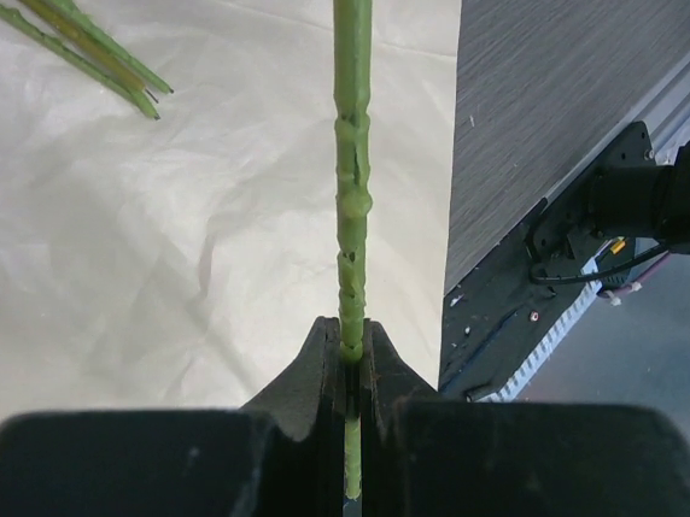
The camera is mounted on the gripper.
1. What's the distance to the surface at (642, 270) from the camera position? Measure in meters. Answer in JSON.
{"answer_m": 0.492}
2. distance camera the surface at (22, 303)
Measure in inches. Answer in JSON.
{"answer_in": 8.7}
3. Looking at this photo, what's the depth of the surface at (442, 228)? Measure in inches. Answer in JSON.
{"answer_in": 13.5}
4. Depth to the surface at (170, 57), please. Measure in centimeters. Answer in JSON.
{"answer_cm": 24.7}
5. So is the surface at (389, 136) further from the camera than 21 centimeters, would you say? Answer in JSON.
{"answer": true}
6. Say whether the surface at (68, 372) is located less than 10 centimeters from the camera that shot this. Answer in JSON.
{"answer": false}
